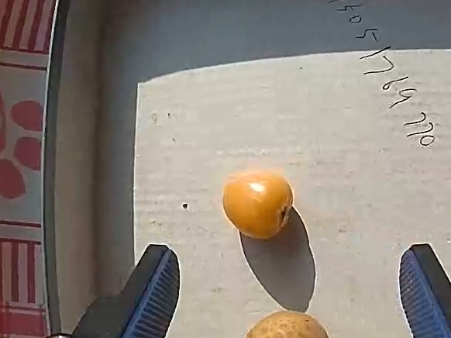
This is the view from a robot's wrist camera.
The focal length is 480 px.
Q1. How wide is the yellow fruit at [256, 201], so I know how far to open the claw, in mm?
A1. About 21 mm

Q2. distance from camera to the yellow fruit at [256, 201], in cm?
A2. About 14.5 cm

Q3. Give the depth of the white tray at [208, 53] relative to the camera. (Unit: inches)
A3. About 6.8 in

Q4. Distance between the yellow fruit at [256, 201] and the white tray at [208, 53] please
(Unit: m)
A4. About 0.059 m

